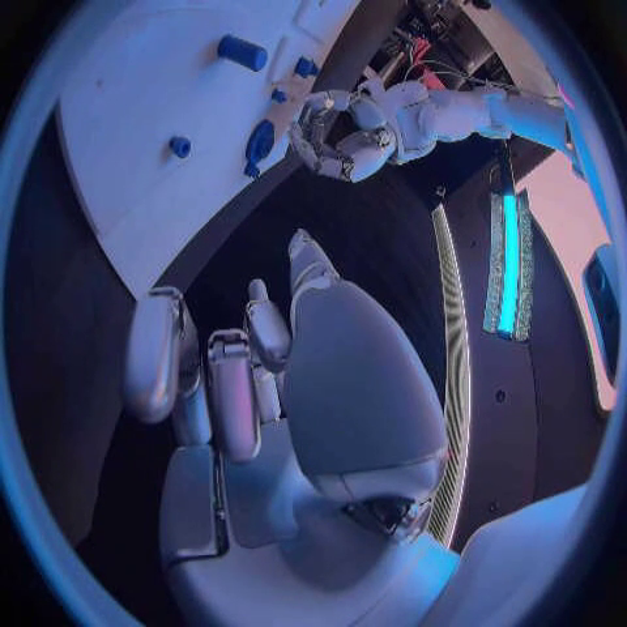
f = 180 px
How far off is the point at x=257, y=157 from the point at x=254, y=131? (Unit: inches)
1.6 inches
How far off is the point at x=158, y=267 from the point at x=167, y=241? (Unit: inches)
1.2 inches
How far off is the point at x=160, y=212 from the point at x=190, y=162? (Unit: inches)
2.0 inches
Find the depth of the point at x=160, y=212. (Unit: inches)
5.0 inches
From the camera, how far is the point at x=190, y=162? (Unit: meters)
0.130 meters
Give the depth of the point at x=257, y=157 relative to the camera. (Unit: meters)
0.236 meters
